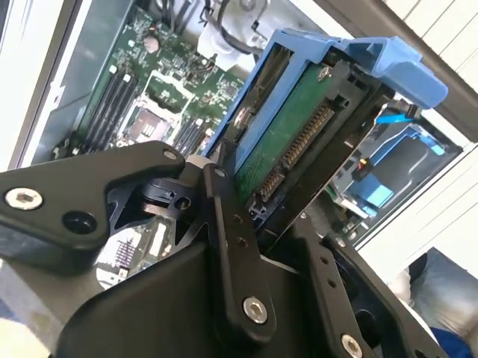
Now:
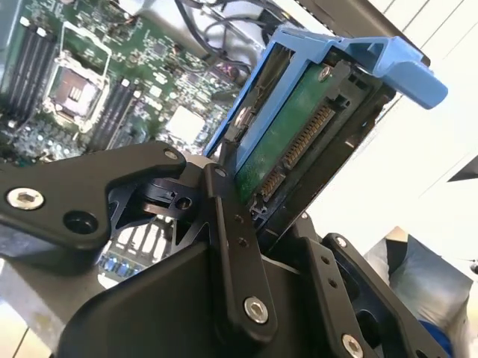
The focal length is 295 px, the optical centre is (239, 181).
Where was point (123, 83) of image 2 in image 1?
[197, 122]
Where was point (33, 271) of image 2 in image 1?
on the gripper
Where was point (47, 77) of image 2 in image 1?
[123, 115]
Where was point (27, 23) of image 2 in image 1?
[114, 70]
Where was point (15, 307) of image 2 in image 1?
on the gripper
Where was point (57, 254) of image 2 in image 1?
on the gripper
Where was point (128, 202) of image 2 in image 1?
on the gripper
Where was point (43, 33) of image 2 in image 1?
[128, 79]
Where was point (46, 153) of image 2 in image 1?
hidden
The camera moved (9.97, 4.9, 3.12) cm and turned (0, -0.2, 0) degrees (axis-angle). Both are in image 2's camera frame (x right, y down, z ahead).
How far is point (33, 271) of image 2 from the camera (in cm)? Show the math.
Match in image 1: it moves with the camera, so can't triangulate
Depth by eye ≈ 5.9 cm
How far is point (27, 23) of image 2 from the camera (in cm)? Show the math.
Match in image 1: (114, 70)
Lens distortion: small
Without the rotation = (114, 70) rotated by (0, 0.2, 0) degrees = (115, 70)
Parallax in x = 115 - 27 = 88 px
Pixels from centre = 115 - 239 = -124 px
Depth = (focal length · move right - pixels from centre · move ahead) / parallax = (295 · 9.97 - (-124) · 3.12) / 88 = (2941.15 - (-386.88)) / 88 = 3328.03 / 88 = 37.8 cm
